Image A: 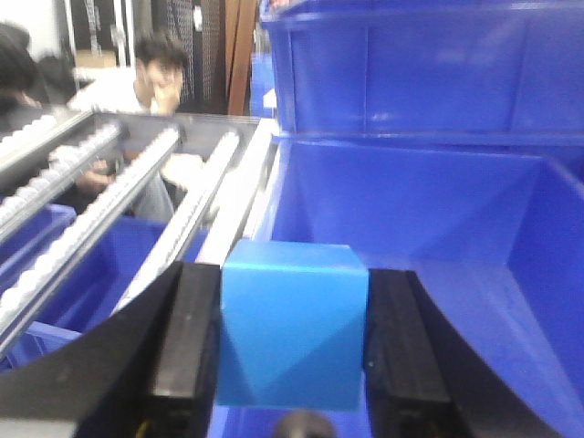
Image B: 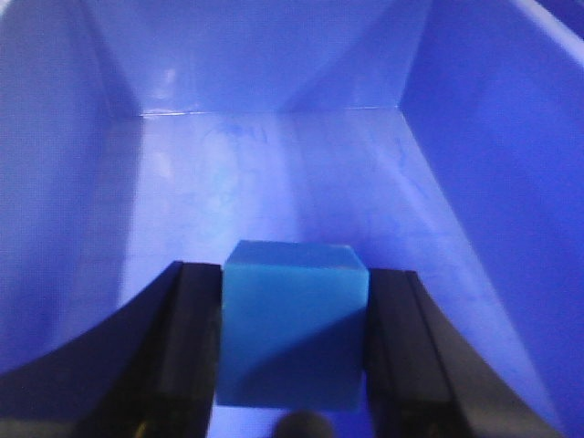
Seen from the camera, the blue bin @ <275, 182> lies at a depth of 41 cm.
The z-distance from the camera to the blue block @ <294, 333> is 10 cm.
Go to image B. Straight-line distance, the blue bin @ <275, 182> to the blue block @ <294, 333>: 31 cm.
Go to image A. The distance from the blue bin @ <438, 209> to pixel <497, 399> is 57 cm.
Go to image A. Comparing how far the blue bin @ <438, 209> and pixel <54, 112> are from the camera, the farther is pixel <54, 112>.
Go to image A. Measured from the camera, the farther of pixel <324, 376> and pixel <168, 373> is pixel <324, 376>.
